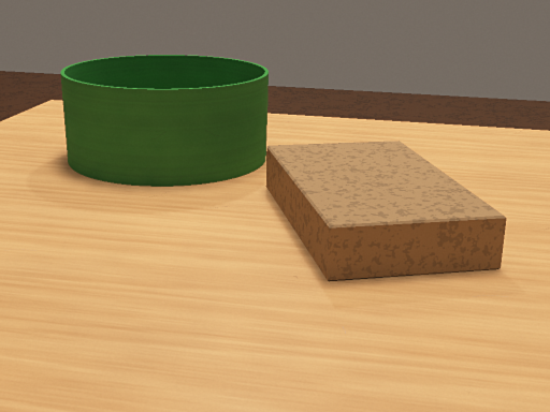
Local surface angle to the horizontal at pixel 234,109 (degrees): 89°
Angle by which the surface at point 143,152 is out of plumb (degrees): 1°
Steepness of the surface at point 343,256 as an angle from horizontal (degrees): 90°
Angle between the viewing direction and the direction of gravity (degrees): 71°
